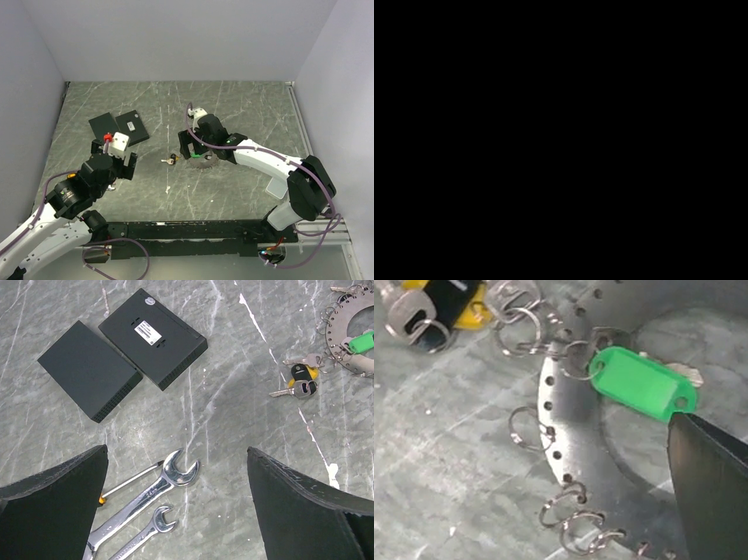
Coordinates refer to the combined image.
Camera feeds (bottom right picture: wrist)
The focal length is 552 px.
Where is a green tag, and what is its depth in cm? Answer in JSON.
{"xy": [642, 382], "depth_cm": 24.0}
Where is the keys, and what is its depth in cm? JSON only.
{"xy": [435, 302], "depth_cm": 25.6}
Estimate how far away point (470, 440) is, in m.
0.262
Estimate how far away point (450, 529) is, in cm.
26.5
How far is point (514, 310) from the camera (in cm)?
25.4
